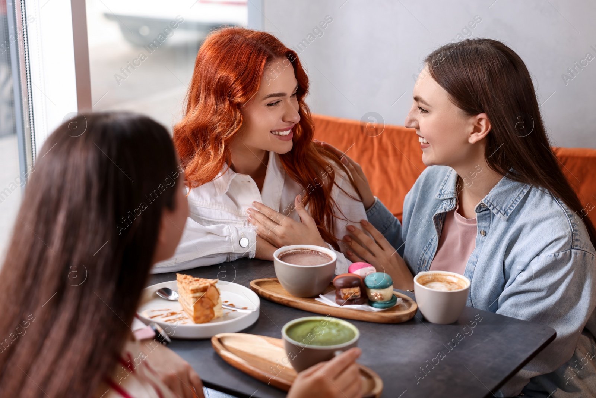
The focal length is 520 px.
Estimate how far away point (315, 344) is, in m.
0.930
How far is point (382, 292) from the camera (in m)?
1.176
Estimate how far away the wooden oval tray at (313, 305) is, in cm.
118.3
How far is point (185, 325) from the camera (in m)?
1.153
